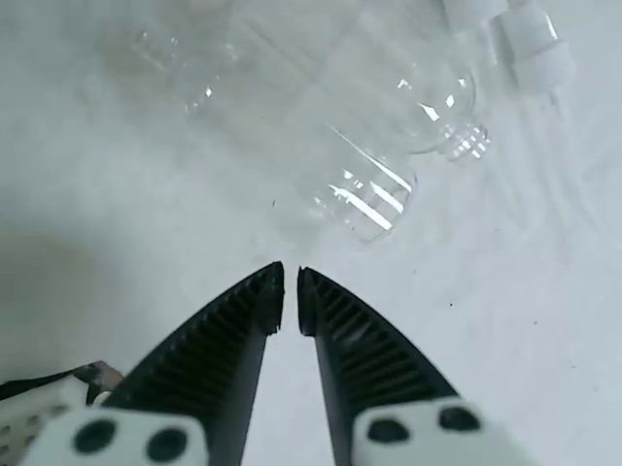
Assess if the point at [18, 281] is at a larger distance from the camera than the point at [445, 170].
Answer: no
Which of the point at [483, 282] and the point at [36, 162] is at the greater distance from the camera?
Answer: point at [483, 282]
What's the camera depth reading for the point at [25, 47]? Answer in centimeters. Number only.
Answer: 16.6
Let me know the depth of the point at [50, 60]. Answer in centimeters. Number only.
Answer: 16.9
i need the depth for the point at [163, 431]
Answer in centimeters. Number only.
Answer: 7.3
